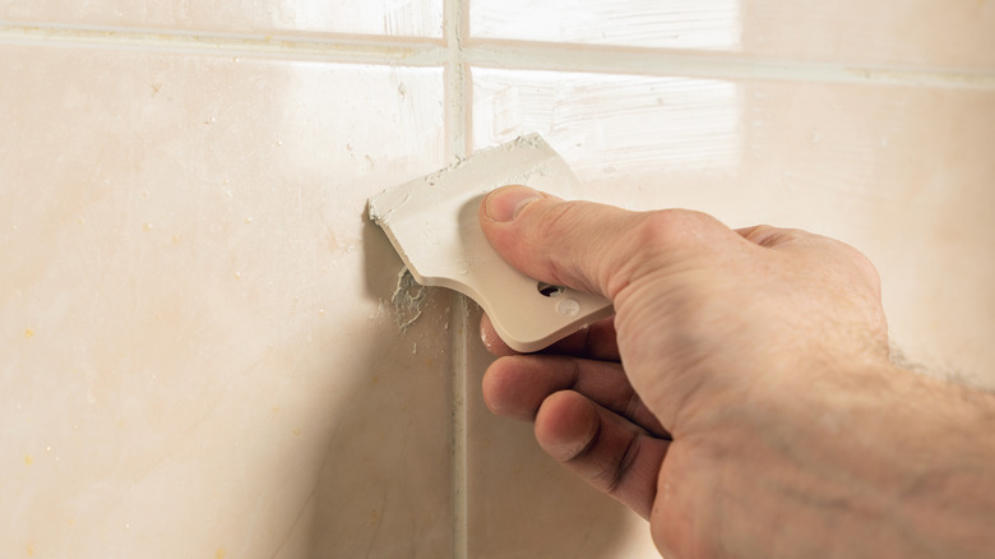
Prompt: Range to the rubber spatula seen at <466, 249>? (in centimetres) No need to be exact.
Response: It's roughly 30 centimeters from the lens.

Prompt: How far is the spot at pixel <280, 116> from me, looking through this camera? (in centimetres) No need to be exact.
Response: Roughly 30 centimeters from the viewpoint.

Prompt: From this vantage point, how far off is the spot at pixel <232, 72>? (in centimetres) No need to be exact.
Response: The depth is 29 centimeters.

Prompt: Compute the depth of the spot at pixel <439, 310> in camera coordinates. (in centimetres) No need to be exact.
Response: Maybe 31 centimeters.

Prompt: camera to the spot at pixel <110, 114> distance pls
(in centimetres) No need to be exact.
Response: About 28 centimeters.

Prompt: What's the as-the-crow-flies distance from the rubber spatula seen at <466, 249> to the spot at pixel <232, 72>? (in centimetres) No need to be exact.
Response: They're about 9 centimeters apart.

